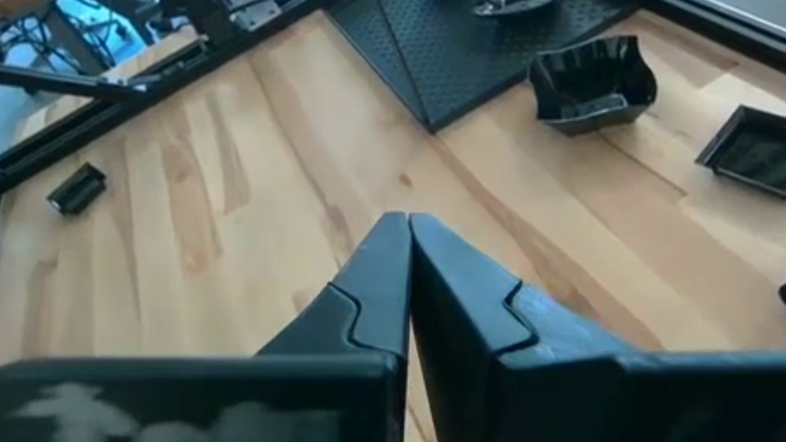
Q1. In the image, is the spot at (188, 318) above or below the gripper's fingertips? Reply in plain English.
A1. The spot at (188, 318) appears below the gripper's fingertips in the image.

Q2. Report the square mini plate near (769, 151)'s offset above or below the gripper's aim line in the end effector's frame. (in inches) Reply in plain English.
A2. For the arm to point straight at the square mini plate near (769, 151), its up/down shift in the gripper's frame is 3.0 in down.

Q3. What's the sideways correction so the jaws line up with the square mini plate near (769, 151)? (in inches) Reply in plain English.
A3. The left/right gap between the gripper fingers and the square mini plate near (769, 151) measures 10.1 in right.

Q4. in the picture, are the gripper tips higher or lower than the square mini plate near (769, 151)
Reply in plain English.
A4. The gripper tips are lower in the picture.

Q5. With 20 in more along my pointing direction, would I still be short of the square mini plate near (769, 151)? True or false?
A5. false

